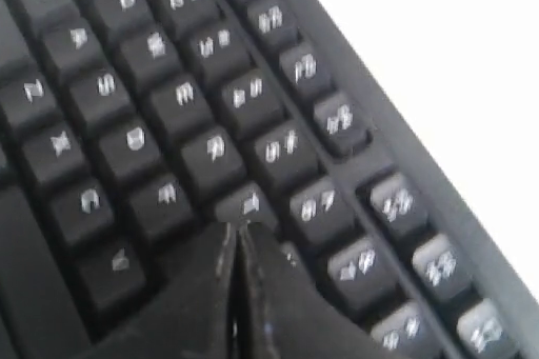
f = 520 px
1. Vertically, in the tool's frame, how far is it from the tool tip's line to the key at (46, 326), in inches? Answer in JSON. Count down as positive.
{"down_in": 0.7}
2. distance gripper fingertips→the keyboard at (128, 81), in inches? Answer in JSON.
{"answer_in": 2.8}
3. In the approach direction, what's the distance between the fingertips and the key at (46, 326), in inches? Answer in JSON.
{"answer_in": 0.4}
